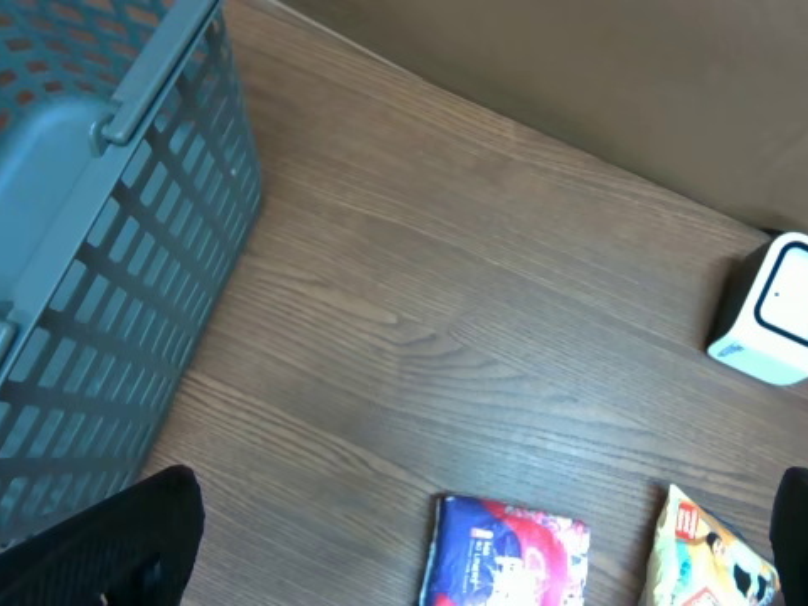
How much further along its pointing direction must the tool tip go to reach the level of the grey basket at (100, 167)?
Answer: 0.184m
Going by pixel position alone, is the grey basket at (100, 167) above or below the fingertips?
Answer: above
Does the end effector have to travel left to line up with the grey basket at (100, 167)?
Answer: yes
